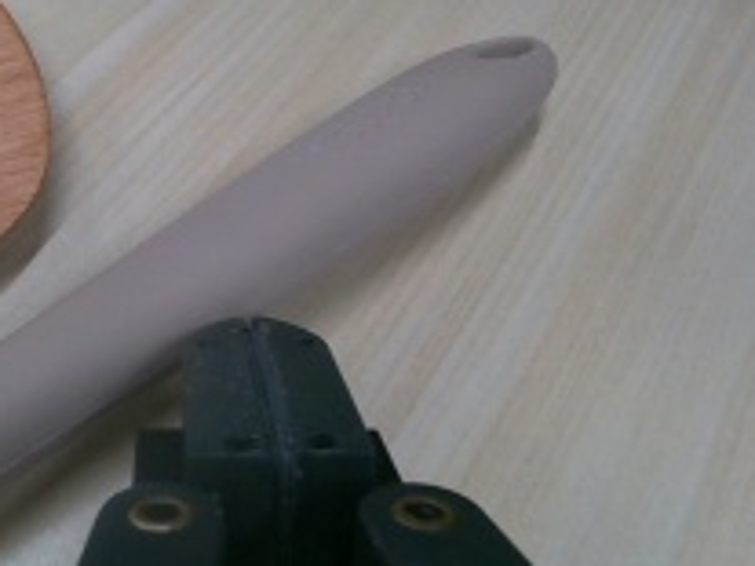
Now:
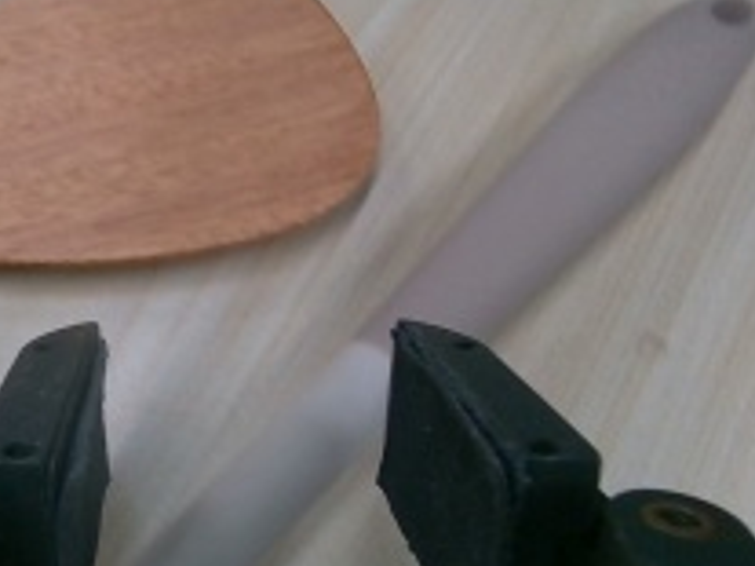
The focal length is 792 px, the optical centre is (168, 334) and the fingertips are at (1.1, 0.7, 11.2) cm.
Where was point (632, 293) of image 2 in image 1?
[357, 387]
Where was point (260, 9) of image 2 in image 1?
out of view
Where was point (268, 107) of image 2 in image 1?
out of view
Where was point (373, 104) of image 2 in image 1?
[49, 143]
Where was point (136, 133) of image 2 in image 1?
out of view
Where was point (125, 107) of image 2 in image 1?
out of view
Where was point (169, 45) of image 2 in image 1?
out of view
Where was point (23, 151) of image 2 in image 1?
out of view
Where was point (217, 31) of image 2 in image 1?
out of view
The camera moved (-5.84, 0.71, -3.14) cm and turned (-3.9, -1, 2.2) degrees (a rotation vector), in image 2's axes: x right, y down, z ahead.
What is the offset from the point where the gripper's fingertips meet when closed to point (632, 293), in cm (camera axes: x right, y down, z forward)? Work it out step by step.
Same point in image 1: (357, 387)
Lens distortion: small
With the camera's turn undone = (357, 387) rotated by (3.9, 1, -2.2) degrees = (372, 326)
Parallax in x = 372 - 632 = -260 px
Pixels from centre = 372 - 168 = 204 px
Depth = (focal length · move right - pixels from centre · move ahead) / parallax = (792 · (-5.84) - 204 · (-3.14)) / (-260) = (-4625.28 - (-640.56)) / (-260) = -3984.72 / (-260) = 15.3 cm
Right of the camera = (x - centre x) · depth / focal length = (632 - 168) · 15.3 / 792 = 9.0 cm
Down from the camera = (y - centre y) · depth / focal length = (293 - 334) · 15.3 / 792 = -0.8 cm
Offset = (right, down, depth) - fingertips = (9.0, -0.8, 15.3) - (1.1, 0.7, 11.2) = (7.9, -1.5, 4.1) cm
Is that point where the fingertips would close? no
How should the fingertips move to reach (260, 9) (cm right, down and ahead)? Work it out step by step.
Same point in image 1: out of view, so can't triangulate
Estimated depth ≈ 16.4 cm
Right of the camera = (x - centre x) · depth / focal length = (260 - 168) · 16.4 / 792 = 1.9 cm
Down from the camera = (y - centre y) · depth / focal length = (9 - 334) · 16.4 / 792 = -6.7 cm
Offset = (right, down, depth) - fingertips = (1.9, -6.7, 16.4) - (1.1, 0.7, 11.2) = (0.8, -7.4, 5.2) cm
Is that point where the fingertips would close? no
